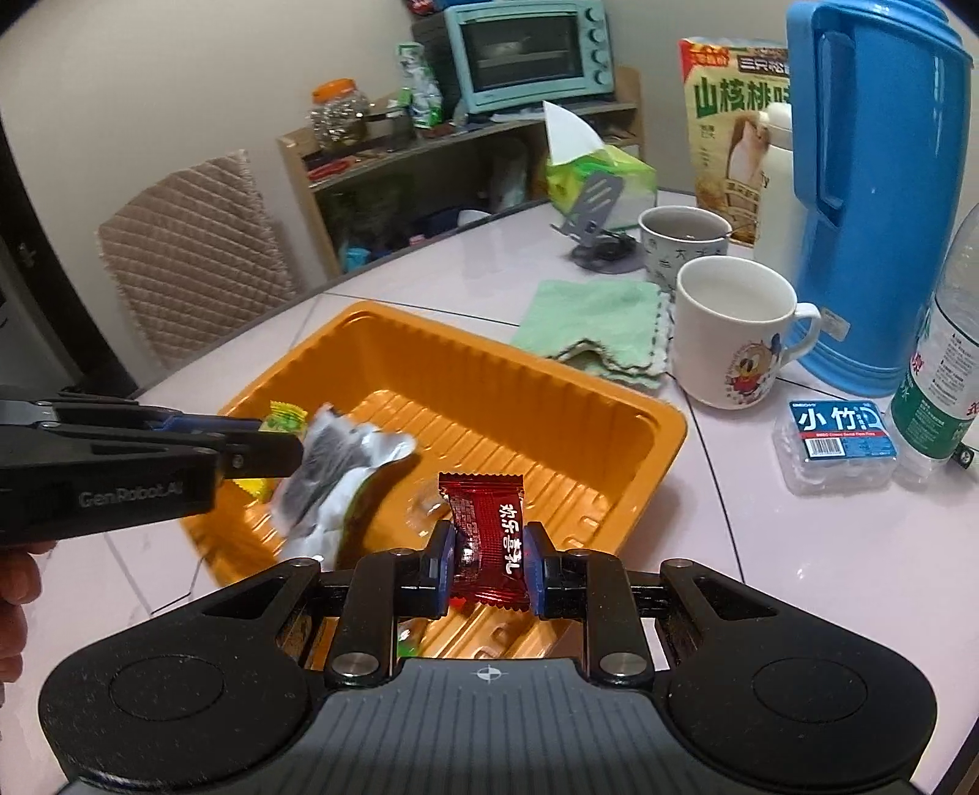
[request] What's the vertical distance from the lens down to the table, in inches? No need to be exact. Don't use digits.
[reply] Nine inches.
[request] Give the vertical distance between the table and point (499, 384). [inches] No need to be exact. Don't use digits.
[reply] Two inches.
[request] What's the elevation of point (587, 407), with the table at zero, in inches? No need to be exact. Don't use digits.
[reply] Two inches.
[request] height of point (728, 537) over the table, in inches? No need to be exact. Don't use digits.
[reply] Zero inches.
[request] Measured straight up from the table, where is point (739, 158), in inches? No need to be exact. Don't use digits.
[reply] Four inches.
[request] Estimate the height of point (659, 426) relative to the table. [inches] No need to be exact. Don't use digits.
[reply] Three inches.
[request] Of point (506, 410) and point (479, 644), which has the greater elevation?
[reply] Point (506, 410).
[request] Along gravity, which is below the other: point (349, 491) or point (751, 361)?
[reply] Point (349, 491).
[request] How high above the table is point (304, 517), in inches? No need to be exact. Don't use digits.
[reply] One inch.
